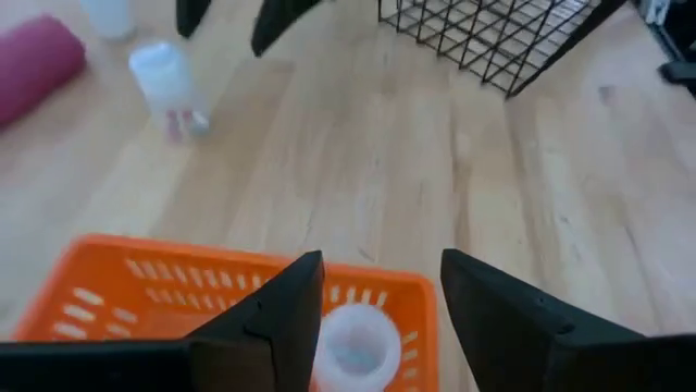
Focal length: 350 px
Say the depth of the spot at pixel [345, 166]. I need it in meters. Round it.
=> Relative to the camera, the spot at pixel [345, 166] sits at a depth of 0.26 m.
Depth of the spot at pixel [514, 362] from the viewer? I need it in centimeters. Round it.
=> The range from the camera to the spot at pixel [514, 362] is 7 cm.
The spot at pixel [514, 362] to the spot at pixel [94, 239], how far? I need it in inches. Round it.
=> Measured in 3D, the distance from the spot at pixel [514, 362] to the spot at pixel [94, 239] is 6 in.
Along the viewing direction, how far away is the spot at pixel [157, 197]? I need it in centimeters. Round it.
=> In this image, the depth of the spot at pixel [157, 197] is roughly 23 cm.
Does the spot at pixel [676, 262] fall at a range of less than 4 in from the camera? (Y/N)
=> N
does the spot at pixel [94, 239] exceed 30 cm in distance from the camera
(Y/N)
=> N
